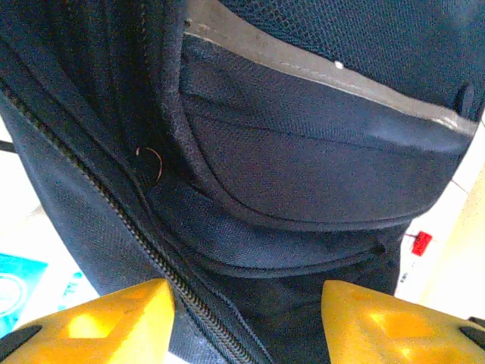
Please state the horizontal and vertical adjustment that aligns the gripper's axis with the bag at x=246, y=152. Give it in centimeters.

Translate 0.0 centimetres to the right and 3.3 centimetres up.

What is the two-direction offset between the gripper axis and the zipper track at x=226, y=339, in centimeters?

It needs 0.6 centimetres to the left and 1.4 centimetres down.

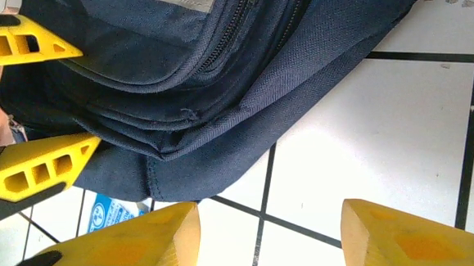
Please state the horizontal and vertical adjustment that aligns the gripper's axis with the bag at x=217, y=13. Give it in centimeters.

Translate 2.2 centimetres to the left and 4.3 centimetres up.

